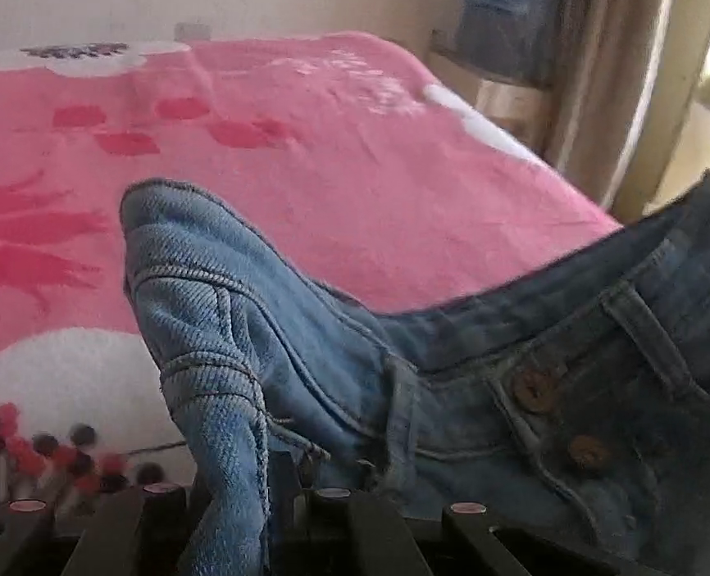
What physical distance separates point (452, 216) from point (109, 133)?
0.255 m

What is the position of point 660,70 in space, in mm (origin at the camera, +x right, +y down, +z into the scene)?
(886, -610, 1512)

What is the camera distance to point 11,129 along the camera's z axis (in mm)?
391

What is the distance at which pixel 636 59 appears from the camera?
52.00 inches

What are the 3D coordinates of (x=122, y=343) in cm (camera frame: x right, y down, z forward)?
(-10.0, 2.4, 25.2)

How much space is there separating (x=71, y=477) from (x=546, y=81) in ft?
5.026

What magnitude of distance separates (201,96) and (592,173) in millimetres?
1261

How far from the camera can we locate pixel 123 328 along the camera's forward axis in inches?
10.23

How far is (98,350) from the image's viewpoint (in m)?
0.245

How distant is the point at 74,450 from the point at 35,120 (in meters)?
0.316

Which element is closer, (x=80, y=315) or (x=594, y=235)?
(x=80, y=315)

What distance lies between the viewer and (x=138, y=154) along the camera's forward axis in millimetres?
397

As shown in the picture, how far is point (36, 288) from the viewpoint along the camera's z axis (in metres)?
0.264

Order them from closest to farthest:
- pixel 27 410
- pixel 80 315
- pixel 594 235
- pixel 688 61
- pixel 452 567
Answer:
pixel 452 567 → pixel 27 410 → pixel 80 315 → pixel 594 235 → pixel 688 61

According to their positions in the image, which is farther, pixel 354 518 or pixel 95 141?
pixel 95 141

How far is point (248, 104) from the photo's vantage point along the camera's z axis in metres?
0.503

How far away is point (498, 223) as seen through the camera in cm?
42.2

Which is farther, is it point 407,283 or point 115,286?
point 407,283

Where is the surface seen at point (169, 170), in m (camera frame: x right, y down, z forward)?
(-0.121, -0.079, 0.387)

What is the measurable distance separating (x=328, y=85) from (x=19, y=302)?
410 mm

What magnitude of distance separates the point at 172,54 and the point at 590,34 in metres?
1.128

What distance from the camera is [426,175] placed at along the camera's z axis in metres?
0.458

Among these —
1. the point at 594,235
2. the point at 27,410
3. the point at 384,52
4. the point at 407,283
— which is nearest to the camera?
the point at 27,410
